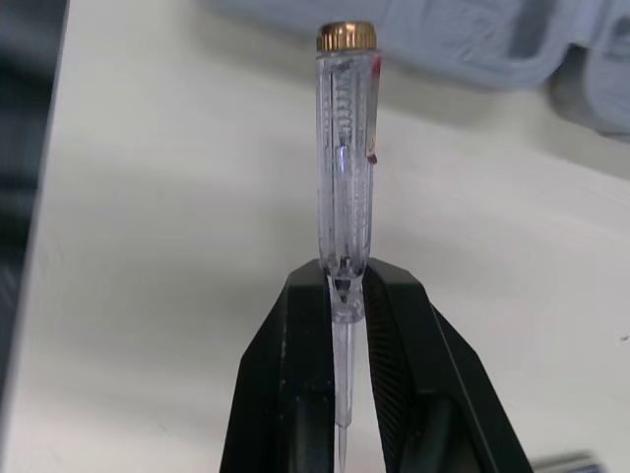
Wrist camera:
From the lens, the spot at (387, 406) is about 7.1cm away.
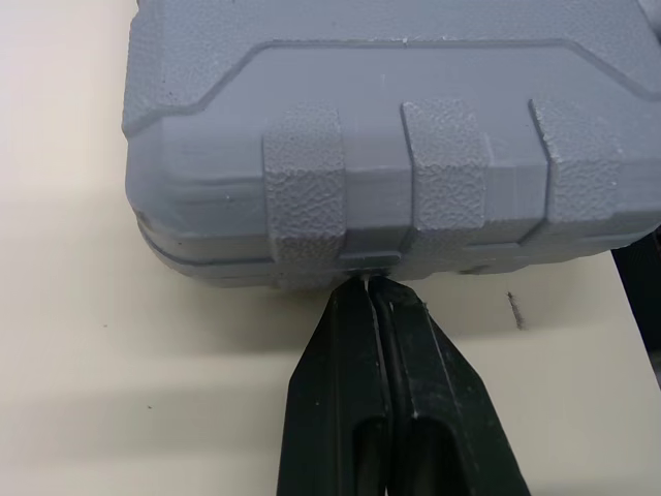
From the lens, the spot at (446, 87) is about 7.0cm away.
